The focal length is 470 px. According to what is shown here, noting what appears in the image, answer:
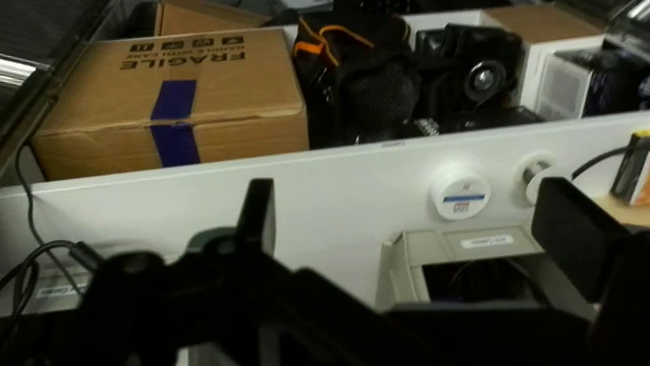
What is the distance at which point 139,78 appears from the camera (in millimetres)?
668

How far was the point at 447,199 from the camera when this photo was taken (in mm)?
560

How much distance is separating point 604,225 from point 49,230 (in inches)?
21.23

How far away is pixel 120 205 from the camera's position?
1.698 feet

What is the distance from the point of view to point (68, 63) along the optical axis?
654 millimetres

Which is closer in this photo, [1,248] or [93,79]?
[1,248]

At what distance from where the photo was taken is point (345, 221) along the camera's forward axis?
570 mm

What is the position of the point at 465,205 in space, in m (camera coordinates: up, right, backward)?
(-0.026, 0.166, -0.558)

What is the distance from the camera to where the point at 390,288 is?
59.4 cm

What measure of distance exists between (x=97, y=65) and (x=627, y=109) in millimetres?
754

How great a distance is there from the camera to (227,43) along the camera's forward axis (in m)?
0.779

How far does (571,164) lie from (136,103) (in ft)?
1.798

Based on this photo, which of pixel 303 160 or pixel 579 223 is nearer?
pixel 579 223

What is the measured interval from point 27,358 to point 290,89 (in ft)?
1.363

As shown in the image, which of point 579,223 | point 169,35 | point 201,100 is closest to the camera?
point 579,223

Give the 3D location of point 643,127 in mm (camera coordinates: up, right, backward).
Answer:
(65, 374, -553)

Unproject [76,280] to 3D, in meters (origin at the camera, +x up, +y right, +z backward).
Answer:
(-0.103, -0.262, -0.506)

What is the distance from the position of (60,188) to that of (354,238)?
1.081 ft

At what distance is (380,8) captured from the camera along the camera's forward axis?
1.047 metres

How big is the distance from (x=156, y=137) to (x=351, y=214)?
254 millimetres

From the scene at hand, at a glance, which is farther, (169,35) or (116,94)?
(169,35)

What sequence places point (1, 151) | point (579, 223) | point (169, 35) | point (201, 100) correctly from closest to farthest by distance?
point (579, 223), point (1, 151), point (201, 100), point (169, 35)

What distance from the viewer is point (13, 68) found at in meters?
0.589
